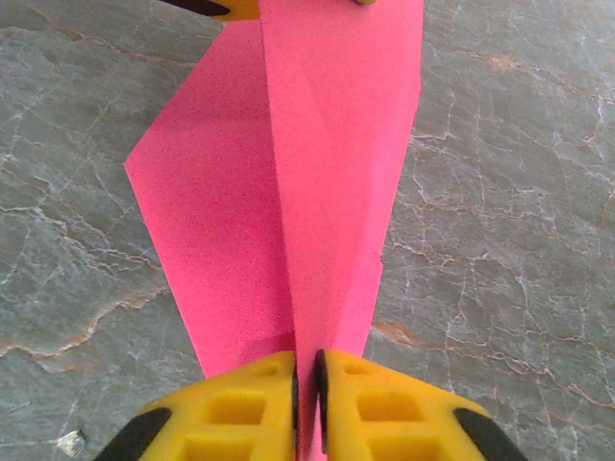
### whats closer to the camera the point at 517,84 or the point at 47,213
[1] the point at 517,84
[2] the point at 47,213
2

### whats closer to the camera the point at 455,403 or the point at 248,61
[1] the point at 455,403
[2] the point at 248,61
1

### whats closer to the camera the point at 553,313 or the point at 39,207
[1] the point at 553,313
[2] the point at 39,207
2

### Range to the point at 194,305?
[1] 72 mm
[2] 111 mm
2

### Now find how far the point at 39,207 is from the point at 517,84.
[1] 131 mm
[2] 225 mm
2

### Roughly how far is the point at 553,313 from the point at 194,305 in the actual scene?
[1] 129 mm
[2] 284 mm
1

